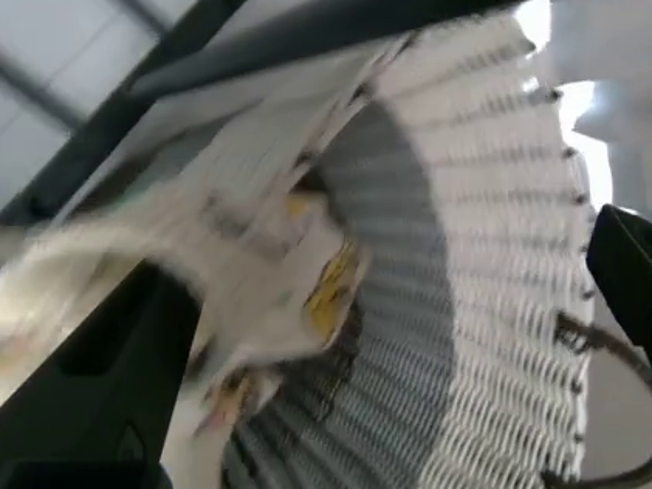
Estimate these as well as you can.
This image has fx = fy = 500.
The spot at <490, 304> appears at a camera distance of 43.3 cm.
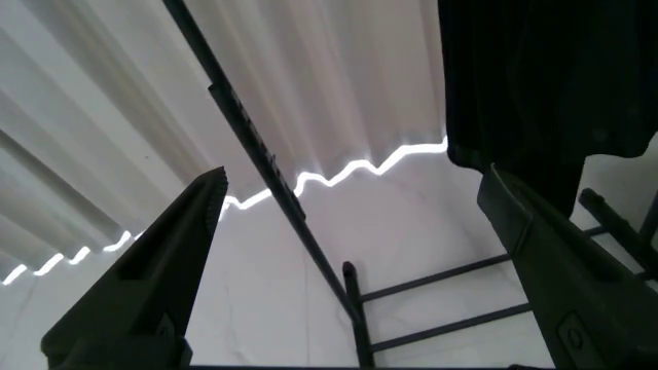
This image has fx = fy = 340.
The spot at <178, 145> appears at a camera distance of 115.1 cm.
